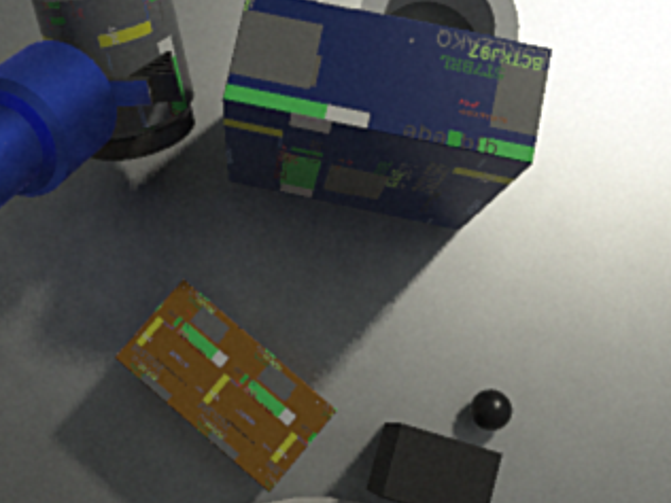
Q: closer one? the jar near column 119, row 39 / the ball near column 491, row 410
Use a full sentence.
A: Between the jar near column 119, row 39 and the ball near column 491, row 410, the lens is nearest to the jar.
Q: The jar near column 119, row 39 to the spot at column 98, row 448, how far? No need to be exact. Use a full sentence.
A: As the crow flies, the jar near column 119, row 39 to the spot at column 98, row 448 is 0.28 meters.
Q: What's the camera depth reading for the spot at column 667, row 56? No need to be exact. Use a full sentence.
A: The spot at column 667, row 56 sits 0.76 meters from the camera.
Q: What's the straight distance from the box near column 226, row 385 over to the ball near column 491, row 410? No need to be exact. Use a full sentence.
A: The box near column 226, row 385 and the ball near column 491, row 410 are 0.18 meters apart.
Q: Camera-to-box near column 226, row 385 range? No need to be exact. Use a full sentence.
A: In this image, the depth of the box near column 226, row 385 is roughly 0.62 meters.
